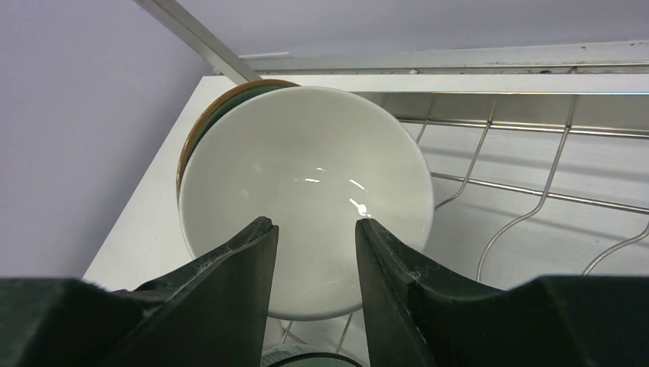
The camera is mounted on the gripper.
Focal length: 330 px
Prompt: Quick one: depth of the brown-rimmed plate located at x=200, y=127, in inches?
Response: 6.5 inches.

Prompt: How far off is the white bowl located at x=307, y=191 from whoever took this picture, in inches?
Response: 7.2 inches.

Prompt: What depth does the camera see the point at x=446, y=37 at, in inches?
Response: 12.1 inches.

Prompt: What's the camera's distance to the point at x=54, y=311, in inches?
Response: 1.2 inches.

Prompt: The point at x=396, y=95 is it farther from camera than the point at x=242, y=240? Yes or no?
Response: Yes.

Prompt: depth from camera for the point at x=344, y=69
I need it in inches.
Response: 15.4 inches.

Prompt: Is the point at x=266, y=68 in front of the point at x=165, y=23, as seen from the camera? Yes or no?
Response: No.

